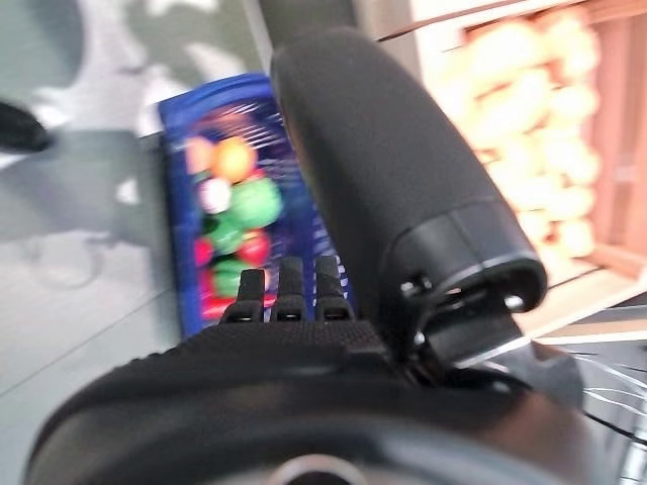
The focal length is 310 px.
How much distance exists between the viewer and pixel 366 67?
76 mm

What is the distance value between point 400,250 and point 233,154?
539 millimetres

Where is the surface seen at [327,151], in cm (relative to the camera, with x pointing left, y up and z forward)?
(-0.2, 2.0, 7.1)

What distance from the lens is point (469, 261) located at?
0.168ft

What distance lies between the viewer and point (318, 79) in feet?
0.26

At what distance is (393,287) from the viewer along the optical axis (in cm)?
5.7

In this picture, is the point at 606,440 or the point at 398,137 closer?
the point at 398,137

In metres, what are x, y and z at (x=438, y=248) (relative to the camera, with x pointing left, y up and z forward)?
(-0.020, -0.002, 0.053)

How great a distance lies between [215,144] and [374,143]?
53.7 cm

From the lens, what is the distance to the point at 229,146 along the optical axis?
0.54 meters

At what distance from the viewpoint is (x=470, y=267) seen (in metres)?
0.05

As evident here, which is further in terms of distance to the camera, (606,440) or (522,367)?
(606,440)

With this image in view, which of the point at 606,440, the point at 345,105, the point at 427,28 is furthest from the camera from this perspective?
the point at 606,440

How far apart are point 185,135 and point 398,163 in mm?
289

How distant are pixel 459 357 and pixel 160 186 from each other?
63.8 centimetres

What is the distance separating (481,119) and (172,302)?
63.1cm

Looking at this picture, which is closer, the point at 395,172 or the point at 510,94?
the point at 395,172

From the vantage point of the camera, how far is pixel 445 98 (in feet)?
1.03

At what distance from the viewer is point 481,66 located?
0.33m

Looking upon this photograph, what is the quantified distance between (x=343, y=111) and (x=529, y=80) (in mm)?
394

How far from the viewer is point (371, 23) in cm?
34.6

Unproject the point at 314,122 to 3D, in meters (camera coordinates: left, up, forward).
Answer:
(0.001, 0.028, 0.075)

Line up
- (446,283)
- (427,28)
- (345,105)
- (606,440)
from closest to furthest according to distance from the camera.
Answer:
(446,283)
(345,105)
(427,28)
(606,440)
